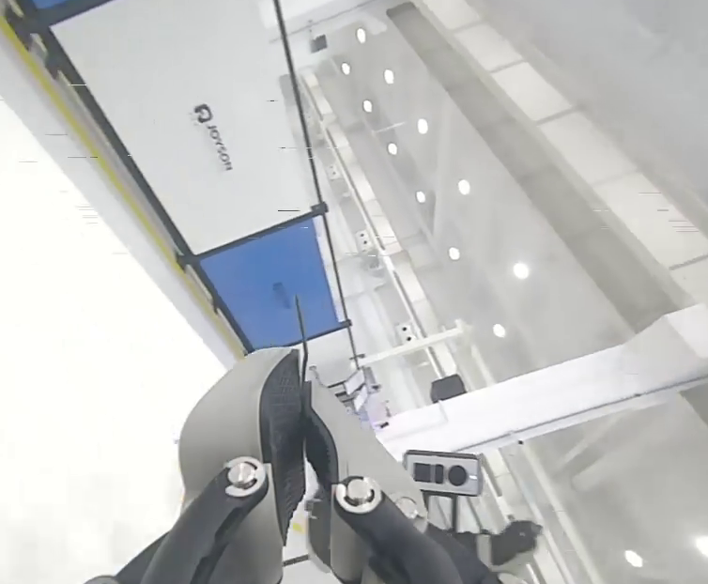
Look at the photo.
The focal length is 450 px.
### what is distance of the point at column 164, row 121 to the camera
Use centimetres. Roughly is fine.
218 cm

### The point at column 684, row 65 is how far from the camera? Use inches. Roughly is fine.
133 in

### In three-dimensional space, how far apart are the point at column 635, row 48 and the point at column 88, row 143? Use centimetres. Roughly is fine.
377 cm

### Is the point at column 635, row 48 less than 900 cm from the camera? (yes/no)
yes

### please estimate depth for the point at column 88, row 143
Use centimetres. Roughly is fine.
210 cm

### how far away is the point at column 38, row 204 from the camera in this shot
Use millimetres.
376 mm

